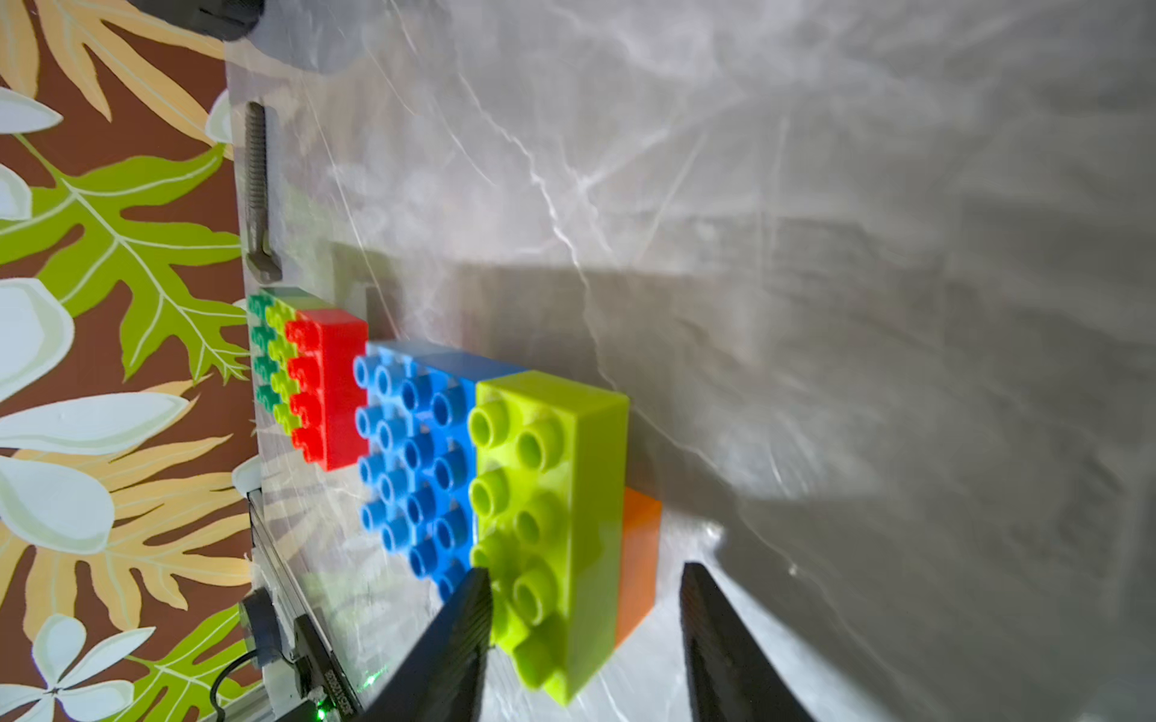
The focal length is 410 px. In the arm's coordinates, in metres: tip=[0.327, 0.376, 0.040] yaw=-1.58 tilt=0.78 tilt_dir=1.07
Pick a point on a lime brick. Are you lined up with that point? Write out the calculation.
Lime brick: pixel (550, 500)
Going straight down, the gripper lands at: (577, 590)
Gap right in the image ~ 0.002 m
Gap up in the image ~ 0.025 m
Image right, in the arm's axes = (cos(yaw), sin(yaw)) = (cos(-1.58), sin(-1.58)) = (-0.009, -1.000)
Image up, in the arm's axes = (-sin(yaw), cos(yaw)) = (1.000, -0.009)
Move = gap right * image right + gap up * image up = 0.002 * (-0.009, -1.000) + 0.025 * (1.000, -0.009) = (0.025, -0.002) m
Target = tip + move = (0.327, 0.376) + (0.025, -0.002) = (0.352, 0.374) m
Length of the move = sqrt(0.025**2 + (-0.002)**2) = 0.025 m
Lined up (within 0.02 m)? 0.025 >= 0.02, so no
